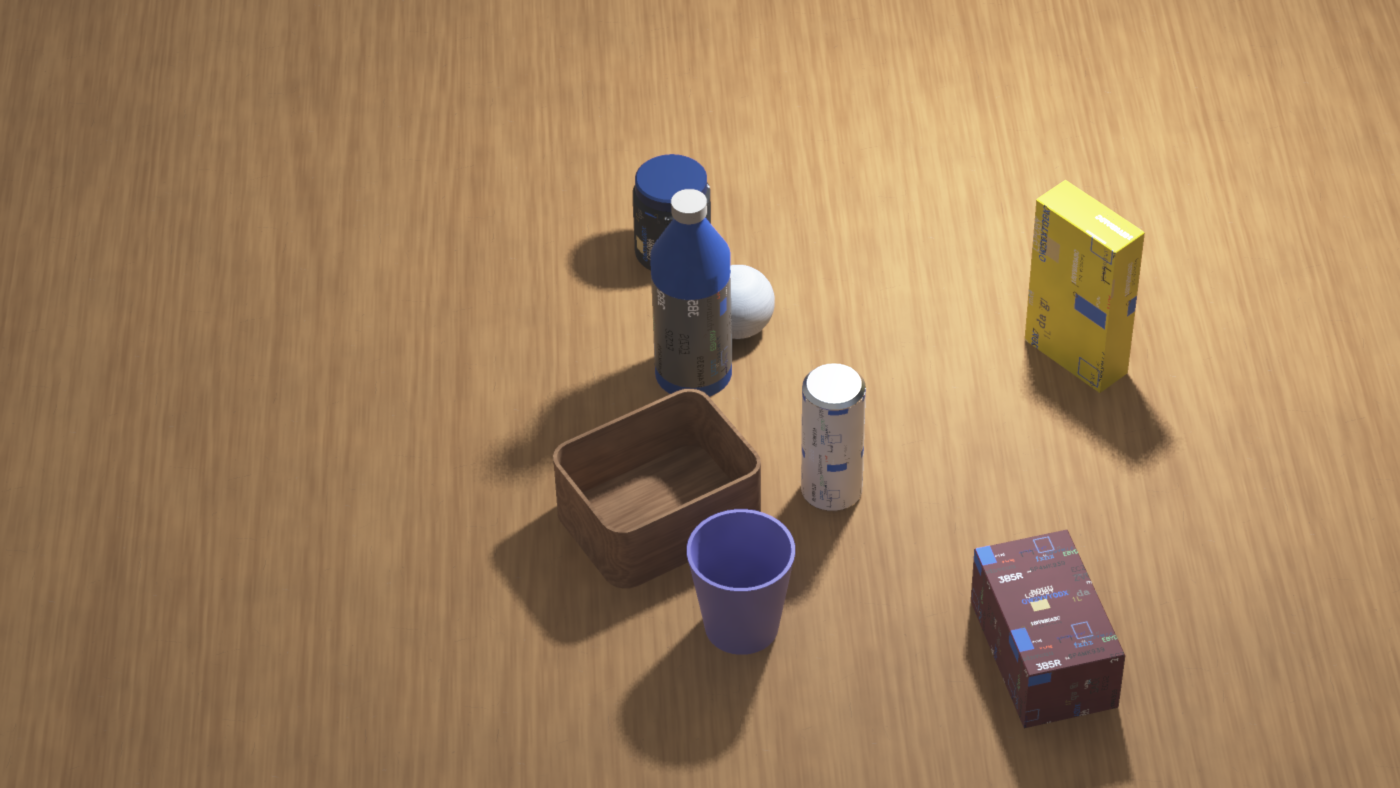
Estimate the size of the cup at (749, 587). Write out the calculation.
Real size: about 11.7 cm
Opposite edges: (731, 510), (764, 648)
Apparent size = sqrt((764 - 731)^2 + (648 - 510)^2) = 142 px
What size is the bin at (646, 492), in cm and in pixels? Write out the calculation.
Real size: about 17.0 cm
Opposite edges: (567, 530), (748, 444)
Apparent size = sqrt((748 - 567)^2 + (530 - 444)^2) = 200 px
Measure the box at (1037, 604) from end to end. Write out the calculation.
Real size: about 15.4 cm
Opposite edges: (1011, 541), (1084, 714)
Apparent size = sqrt((1084 - 1011)^2 + (714 - 541)^2) = 188 px
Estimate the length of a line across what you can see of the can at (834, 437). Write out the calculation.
Real size: about 5.1 cm
Opposite edges: (802, 436), (863, 438)
Apparent size = sqrt((863 - 802)^2 + (438 - 436)^2) = 61 px
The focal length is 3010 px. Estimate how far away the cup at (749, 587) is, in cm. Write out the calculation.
Depth = focal length * real size / apparent size = 3010 * 11.7 / 142 = 248.0 cm
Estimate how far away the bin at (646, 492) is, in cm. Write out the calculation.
Depth = focal length * real size / apparent size = 3010 * 17.0 / 200 = 255.8 cm
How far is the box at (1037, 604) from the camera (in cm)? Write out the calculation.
Depth = focal length * real size / apparent size = 3010 * 15.4 / 188 = 246.6 cm
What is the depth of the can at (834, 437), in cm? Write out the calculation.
Depth = focal length * real size / apparent size = 3010 * 5.1 / 61 = 251.7 cm
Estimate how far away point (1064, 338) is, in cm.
267.5
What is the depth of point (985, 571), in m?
2.445
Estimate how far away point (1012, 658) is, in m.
2.410
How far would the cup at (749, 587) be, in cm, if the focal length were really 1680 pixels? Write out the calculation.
Depth = focal length * real size / apparent size = 1680 * 11.7 / 142 = 138.4 cm
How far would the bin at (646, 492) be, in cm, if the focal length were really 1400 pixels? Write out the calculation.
Depth = focal length * real size / apparent size = 1400 * 17.0 / 200 = 119.0 cm
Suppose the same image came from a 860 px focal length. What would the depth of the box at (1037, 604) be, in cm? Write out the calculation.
Depth = focal length * real size / apparent size = 860 * 15.4 / 188 = 70.4 cm
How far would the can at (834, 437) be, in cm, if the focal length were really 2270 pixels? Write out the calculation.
Depth = focal length * real size / apparent size = 2270 * 5.1 / 61 = 189.8 cm
